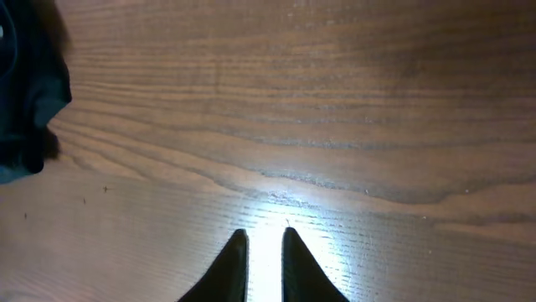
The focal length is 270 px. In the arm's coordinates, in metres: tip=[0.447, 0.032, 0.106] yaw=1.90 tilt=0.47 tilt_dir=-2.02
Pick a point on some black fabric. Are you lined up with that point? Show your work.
Black fabric: at (34, 74)
Where the gripper would land: (318, 181)
Gap right in the image ≈ -0.297 m
Gap up in the image ≈ 0.093 m
Image right, in the arm's axes = (cos(yaw), sin(yaw)) = (cos(1.90), sin(1.90)) = (-0.323, 0.946)
Image up, in the arm's axes = (-sin(yaw), cos(yaw)) = (-0.946, -0.323)
Move = gap right * image right + gap up * image up = -0.297 * (-0.323, 0.946) + 0.093 * (-0.946, -0.323) = (0.008, -0.311) m
New position = tip + move = (0.447, 0.032) + (0.008, -0.311) = (0.455, -0.279) m
Length of the move = sqrt(0.008^2 + (-0.311)^2) = 0.311 m
Lined up (within 0.02 m)? 0.311 >= 0.02, so no
